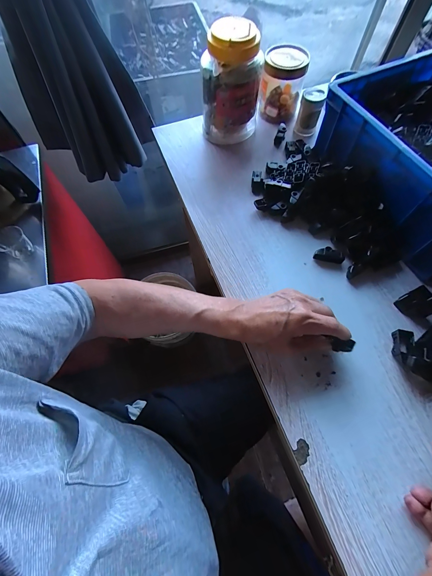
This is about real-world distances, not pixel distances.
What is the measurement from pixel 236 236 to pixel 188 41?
124.8cm

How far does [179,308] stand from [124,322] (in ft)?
0.26

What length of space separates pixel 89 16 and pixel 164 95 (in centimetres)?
68.0

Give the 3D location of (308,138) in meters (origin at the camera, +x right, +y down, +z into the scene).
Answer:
(0.203, -0.330, 0.562)

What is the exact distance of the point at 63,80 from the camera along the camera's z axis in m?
0.45

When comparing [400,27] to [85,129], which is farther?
[400,27]

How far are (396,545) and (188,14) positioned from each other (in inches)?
70.66

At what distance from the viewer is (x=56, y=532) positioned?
7.28 inches

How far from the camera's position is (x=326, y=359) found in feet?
1.19

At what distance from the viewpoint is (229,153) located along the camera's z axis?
1.750 feet

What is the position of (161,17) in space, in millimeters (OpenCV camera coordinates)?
(-239, -1180, 1113)

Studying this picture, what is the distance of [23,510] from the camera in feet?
0.57

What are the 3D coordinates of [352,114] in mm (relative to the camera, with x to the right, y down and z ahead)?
(215, -274, 402)

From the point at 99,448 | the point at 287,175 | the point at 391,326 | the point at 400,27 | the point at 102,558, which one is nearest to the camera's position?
the point at 102,558

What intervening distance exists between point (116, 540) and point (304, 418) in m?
0.24

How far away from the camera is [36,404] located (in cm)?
25.6

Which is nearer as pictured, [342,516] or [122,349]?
[342,516]

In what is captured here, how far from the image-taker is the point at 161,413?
47.0cm

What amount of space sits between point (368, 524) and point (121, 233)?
137.4 cm

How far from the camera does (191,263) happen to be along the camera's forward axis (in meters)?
1.29

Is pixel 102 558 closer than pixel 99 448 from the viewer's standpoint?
Yes

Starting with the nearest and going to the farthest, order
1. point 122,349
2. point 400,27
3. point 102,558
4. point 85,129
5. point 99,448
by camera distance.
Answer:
point 102,558, point 99,448, point 85,129, point 400,27, point 122,349

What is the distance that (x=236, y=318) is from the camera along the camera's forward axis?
336 millimetres
